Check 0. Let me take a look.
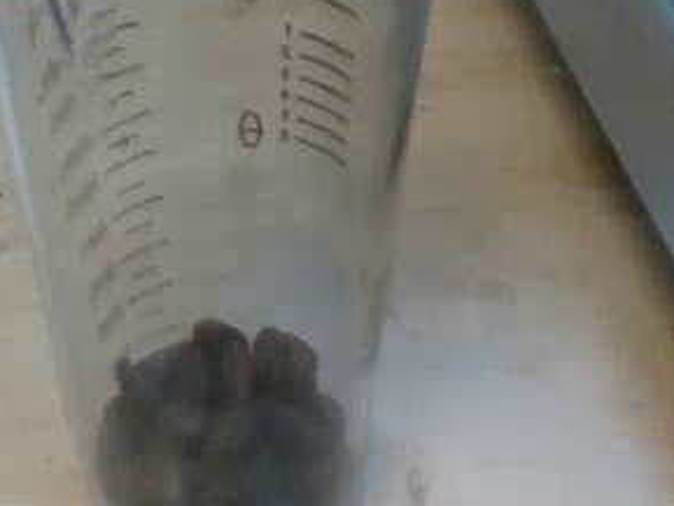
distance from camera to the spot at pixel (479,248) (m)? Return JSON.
{"value_m": 0.252}
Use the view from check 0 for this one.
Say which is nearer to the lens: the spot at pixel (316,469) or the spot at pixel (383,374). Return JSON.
{"value": "spot at pixel (316,469)"}
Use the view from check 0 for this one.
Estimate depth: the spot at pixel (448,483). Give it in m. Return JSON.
{"value_m": 0.213}
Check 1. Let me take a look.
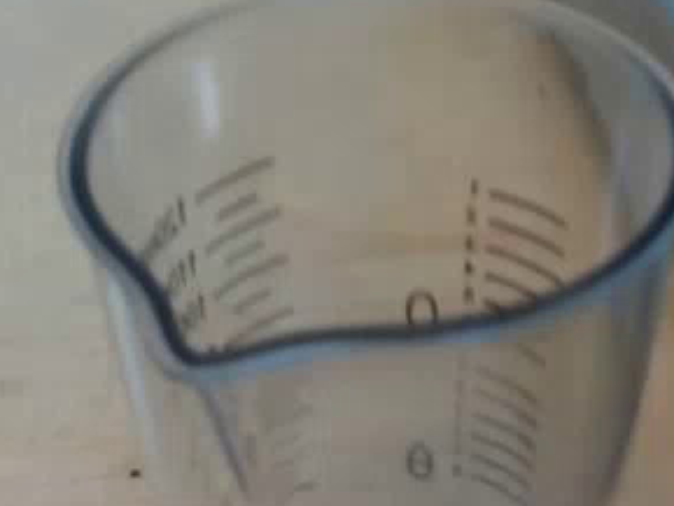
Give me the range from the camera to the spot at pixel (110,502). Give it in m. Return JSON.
{"value_m": 0.238}
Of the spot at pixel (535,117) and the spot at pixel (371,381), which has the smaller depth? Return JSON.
{"value": "spot at pixel (371,381)"}
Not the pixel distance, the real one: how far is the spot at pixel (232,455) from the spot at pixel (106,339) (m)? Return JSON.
{"value_m": 0.167}
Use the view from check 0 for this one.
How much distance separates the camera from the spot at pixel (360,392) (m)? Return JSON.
{"value_m": 0.191}
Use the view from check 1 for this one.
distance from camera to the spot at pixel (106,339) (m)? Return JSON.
{"value_m": 0.271}
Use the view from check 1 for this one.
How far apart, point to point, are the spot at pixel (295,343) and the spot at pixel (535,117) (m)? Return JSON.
{"value_m": 0.048}
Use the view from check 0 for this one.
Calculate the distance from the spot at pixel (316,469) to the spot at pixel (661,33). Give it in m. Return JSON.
{"value_m": 0.089}
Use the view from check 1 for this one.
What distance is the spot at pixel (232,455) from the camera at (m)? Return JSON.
{"value_m": 0.108}
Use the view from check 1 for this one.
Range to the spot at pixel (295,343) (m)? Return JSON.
{"value_m": 0.099}
